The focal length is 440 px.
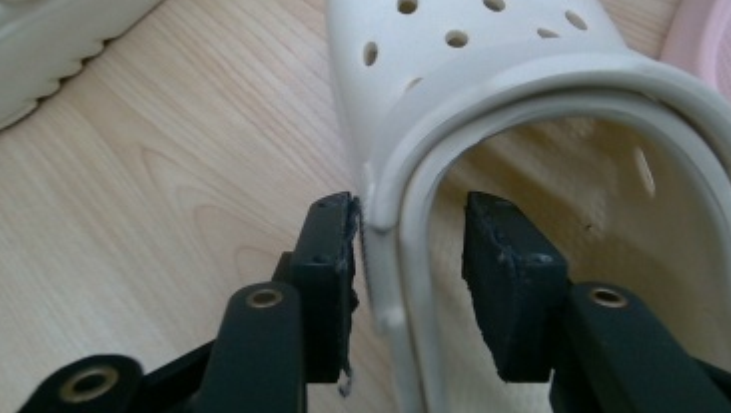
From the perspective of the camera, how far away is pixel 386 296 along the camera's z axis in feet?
0.296

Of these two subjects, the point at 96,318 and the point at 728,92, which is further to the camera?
the point at 96,318

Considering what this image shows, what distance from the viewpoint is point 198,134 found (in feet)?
0.698

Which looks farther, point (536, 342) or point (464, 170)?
point (464, 170)

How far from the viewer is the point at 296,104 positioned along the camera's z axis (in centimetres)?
20.8

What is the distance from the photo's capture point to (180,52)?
0.231 m

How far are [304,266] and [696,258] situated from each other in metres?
0.087

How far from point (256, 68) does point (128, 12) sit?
0.084 m

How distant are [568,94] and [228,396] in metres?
0.076

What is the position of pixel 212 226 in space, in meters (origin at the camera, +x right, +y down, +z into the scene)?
(-0.068, 0.009, 0.196)

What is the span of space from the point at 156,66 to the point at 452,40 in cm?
17.5

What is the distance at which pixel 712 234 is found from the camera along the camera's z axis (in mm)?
88

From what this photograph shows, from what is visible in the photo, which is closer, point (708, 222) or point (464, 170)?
point (708, 222)

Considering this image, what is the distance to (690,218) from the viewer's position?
9.2 cm

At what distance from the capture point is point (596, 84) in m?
0.078

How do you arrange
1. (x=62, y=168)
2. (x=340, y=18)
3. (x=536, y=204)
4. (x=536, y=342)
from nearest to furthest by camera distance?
1. (x=536, y=342)
2. (x=340, y=18)
3. (x=536, y=204)
4. (x=62, y=168)

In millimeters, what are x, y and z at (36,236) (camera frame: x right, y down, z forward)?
(-159, 14, 212)

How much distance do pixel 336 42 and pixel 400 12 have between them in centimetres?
2.6

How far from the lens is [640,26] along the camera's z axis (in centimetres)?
19.0

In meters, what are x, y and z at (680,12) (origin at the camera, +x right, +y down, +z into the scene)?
(0.135, -0.083, 0.182)

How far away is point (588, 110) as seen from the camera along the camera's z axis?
0.082 m

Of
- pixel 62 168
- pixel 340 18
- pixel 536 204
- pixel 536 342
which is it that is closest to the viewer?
pixel 536 342

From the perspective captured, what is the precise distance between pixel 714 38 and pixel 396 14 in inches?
4.79
